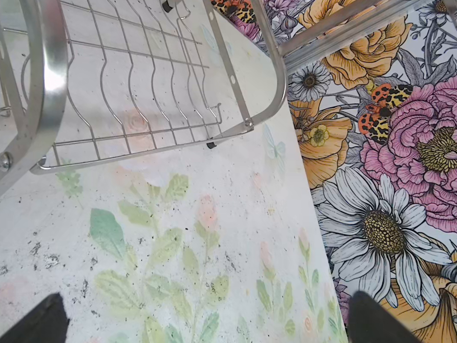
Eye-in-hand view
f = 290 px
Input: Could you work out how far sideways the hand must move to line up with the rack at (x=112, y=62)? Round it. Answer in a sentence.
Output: The horizontal offset in the image from the tool tip to the rack at (x=112, y=62) is 11 cm to the left.
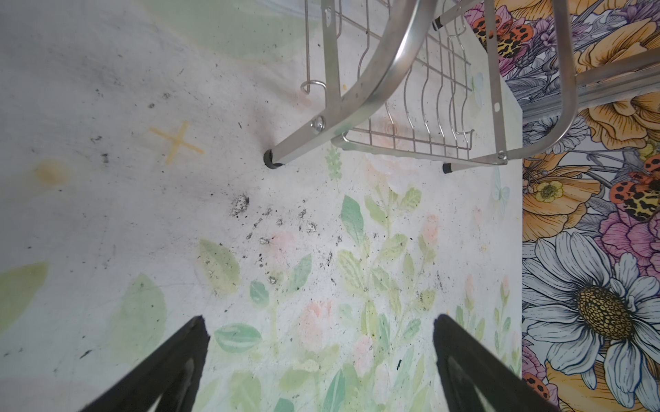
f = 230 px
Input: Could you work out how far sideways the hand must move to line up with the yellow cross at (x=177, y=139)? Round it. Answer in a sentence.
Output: The horizontal offset in the image from the tool tip to the yellow cross at (x=177, y=139) is 10 cm to the left.
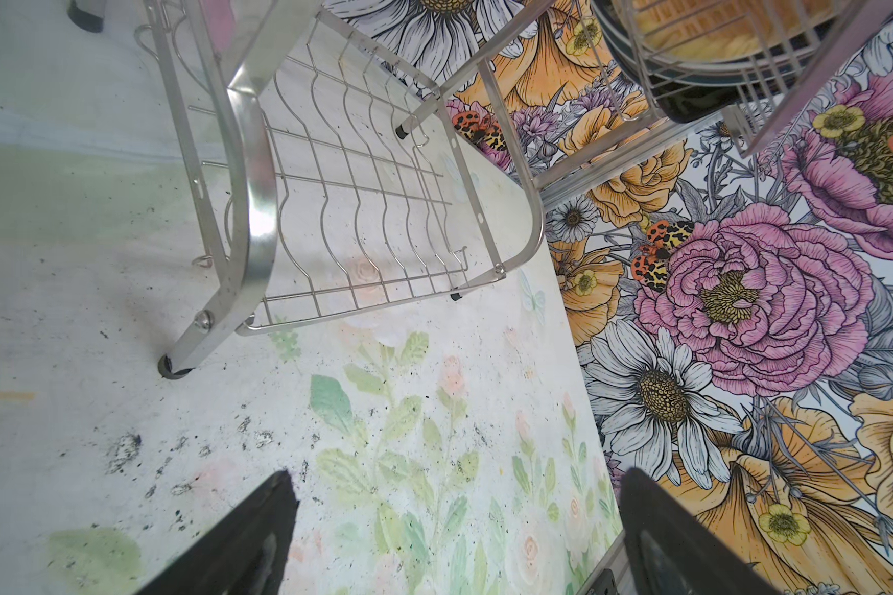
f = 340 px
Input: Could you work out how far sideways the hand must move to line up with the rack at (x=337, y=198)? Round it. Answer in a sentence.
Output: The horizontal offset in the image from the tool tip to the rack at (x=337, y=198) is 12 cm to the left.
